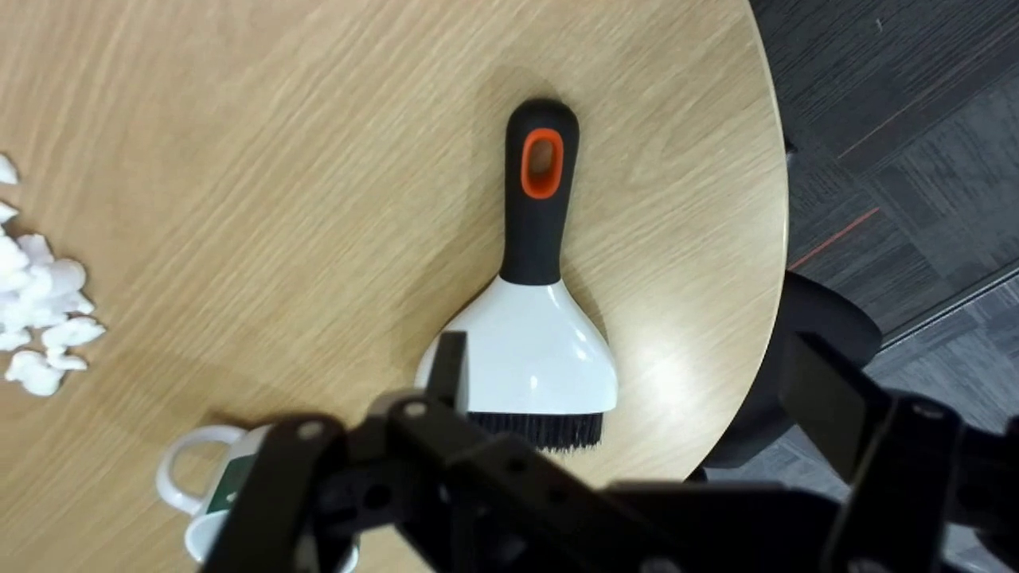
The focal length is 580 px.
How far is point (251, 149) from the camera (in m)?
0.312
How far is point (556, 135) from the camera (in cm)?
28.6
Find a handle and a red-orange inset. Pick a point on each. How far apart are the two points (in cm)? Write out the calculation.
Handle: pixel (543, 130), depth ≈ 28.5 cm
Red-orange inset: pixel (539, 181), depth ≈ 30.0 cm
Gap in the image plane ≈ 2.2 cm
Depth gap = 30.0 - 28.5 = 1.5 cm
Straight-line distance = sqrt(gap in the image plane^2 + depth gap^2) = sqrt(2.2^2 + 1.5^2) = 2.7 cm
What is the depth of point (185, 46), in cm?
27.7
